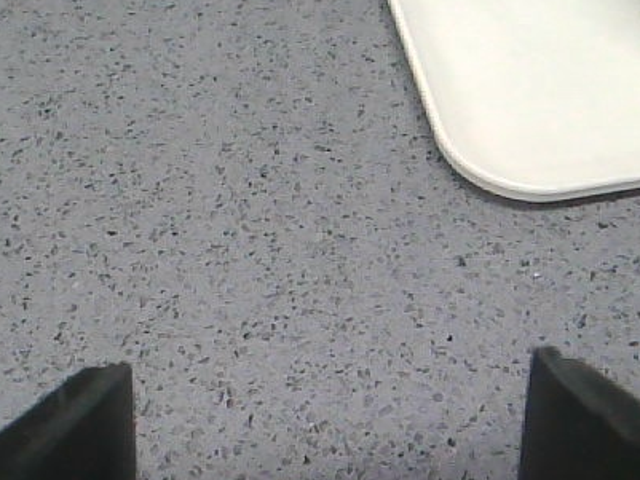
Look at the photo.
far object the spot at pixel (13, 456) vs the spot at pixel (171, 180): spot at pixel (171, 180)
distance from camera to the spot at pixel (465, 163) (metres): 0.258
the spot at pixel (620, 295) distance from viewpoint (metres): 0.246
